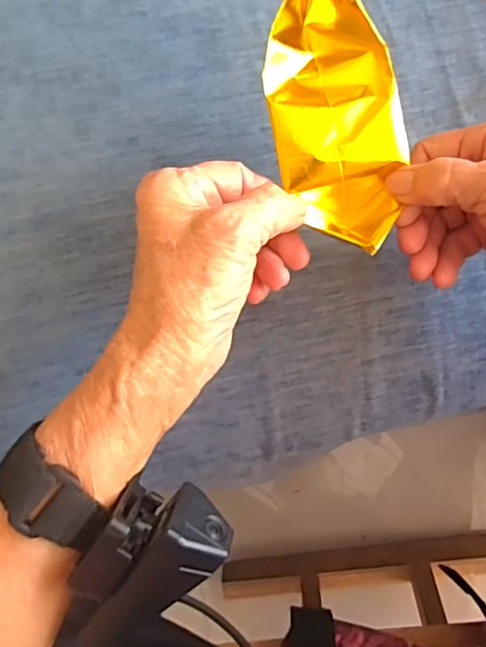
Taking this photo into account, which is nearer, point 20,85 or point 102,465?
point 102,465

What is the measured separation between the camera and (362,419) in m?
0.339

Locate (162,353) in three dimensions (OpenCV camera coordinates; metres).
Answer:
(-0.032, 0.011, 0.232)

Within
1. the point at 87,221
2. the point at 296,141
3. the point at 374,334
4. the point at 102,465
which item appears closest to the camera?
the point at 102,465

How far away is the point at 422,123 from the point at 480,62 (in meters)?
0.062

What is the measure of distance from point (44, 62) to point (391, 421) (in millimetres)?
341

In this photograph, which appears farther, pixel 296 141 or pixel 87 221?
pixel 87 221

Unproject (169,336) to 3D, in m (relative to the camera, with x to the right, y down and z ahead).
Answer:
(-0.029, 0.004, 0.232)

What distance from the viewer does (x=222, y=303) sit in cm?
23.5

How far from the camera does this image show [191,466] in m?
0.346

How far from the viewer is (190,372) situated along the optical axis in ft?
0.784

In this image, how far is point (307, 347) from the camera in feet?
1.071

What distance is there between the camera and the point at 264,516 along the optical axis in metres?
0.693

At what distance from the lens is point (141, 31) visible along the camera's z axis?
383 mm

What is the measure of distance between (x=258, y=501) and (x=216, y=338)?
49.9cm

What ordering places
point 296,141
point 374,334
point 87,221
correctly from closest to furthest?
1. point 296,141
2. point 374,334
3. point 87,221

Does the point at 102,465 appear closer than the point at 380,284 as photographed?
Yes

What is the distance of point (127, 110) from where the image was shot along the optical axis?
371 mm

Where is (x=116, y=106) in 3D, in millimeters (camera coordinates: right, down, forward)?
(-85, -150, 373)

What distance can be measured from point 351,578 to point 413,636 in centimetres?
26.6

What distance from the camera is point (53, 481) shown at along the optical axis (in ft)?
0.753

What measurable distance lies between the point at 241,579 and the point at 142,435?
1.609 ft

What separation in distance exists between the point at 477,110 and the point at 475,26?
69mm
